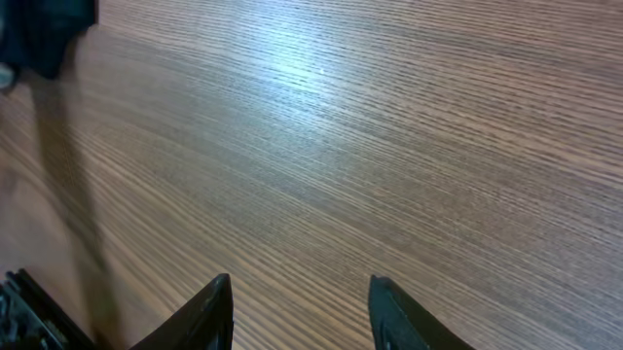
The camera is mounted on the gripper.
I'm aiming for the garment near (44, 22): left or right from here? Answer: The garment near (44, 22)? left.
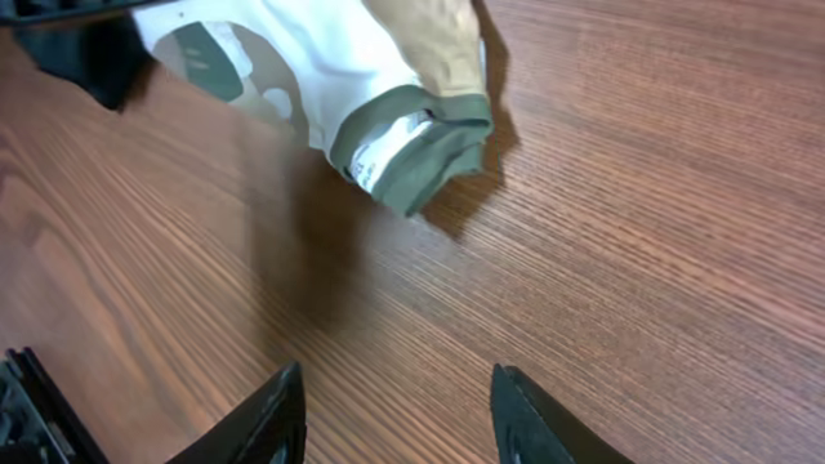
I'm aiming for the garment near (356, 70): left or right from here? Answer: The garment near (356, 70)? left.
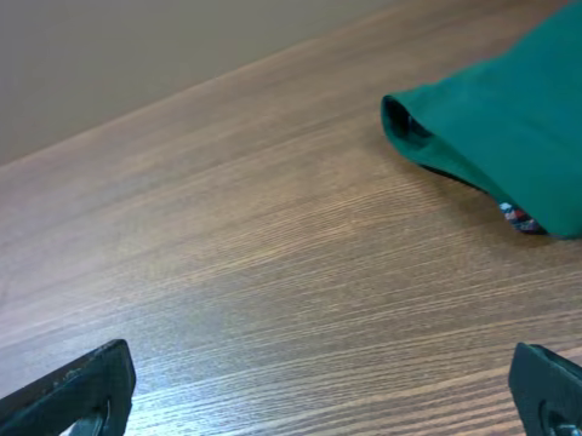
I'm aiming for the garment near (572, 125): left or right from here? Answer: The garment near (572, 125)? right.
